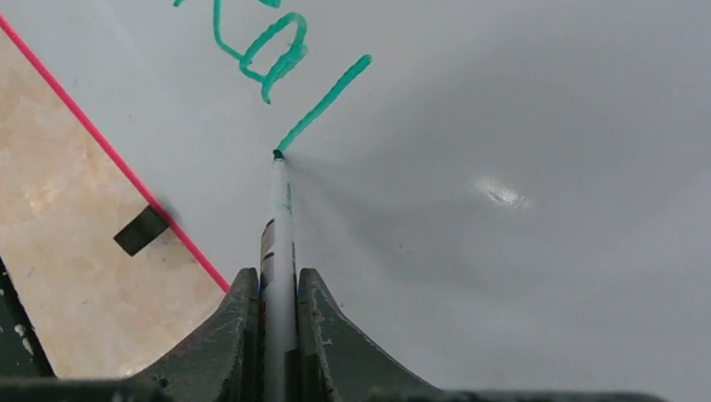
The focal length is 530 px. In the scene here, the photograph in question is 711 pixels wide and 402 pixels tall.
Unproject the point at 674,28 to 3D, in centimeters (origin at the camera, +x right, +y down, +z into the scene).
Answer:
(6.9, -3.8, 12.2)

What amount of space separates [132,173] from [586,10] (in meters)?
0.19

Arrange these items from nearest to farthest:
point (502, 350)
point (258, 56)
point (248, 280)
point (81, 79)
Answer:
1. point (248, 280)
2. point (258, 56)
3. point (502, 350)
4. point (81, 79)

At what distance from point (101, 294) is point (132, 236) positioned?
0.05m

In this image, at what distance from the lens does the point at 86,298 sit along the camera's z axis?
26.1 cm

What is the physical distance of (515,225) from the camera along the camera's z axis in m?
0.17

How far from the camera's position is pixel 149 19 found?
18.0 centimetres

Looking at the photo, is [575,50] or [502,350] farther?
[502,350]

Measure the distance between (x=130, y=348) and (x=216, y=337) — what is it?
21.1 cm

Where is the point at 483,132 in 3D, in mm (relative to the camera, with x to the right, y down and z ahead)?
(36, -20, 156)

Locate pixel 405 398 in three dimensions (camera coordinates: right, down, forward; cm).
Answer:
(0.3, 1.2, 3.3)

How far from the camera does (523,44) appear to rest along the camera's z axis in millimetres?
138

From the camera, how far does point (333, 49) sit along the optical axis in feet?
0.51

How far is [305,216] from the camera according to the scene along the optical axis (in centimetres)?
20.3

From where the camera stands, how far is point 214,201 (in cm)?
21.4

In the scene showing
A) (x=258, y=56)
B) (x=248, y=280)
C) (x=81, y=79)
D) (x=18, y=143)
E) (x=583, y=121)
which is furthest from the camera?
(x=18, y=143)

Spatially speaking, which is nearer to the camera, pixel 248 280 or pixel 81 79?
pixel 248 280

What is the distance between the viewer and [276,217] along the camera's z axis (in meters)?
0.16

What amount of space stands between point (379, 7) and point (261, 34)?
0.136ft

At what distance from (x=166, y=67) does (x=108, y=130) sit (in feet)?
0.18

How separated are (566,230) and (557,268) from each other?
1.4cm

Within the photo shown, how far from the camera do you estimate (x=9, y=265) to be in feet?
0.83

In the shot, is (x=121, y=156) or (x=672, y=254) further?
(x=121, y=156)
